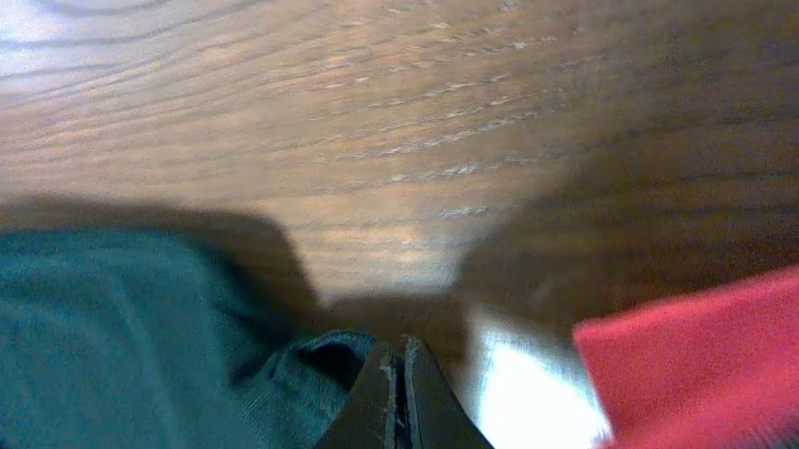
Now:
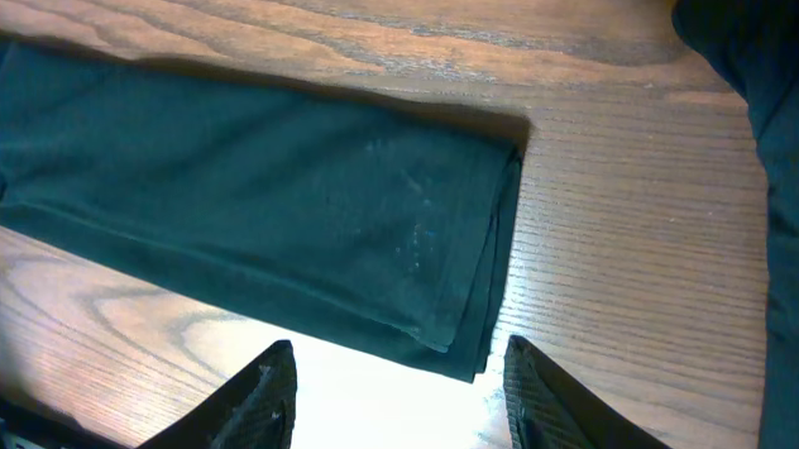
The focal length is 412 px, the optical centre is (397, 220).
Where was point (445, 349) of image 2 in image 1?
out of view
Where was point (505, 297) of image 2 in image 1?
out of view
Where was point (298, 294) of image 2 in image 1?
out of view
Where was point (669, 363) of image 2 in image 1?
out of view
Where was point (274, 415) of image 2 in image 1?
on the gripper
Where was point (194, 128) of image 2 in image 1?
out of view
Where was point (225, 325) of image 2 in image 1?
out of view
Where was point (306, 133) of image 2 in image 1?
out of view
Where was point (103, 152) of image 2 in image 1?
out of view
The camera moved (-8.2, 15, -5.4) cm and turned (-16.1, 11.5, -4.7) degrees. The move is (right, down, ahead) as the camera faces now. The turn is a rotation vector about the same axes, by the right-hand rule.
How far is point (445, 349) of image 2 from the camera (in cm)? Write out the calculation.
In image 1: out of view, so can't triangulate
Depth by eye: about 24.7 cm
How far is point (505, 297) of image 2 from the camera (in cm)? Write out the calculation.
In image 1: out of view, so can't triangulate
Depth by eye: about 24.1 cm
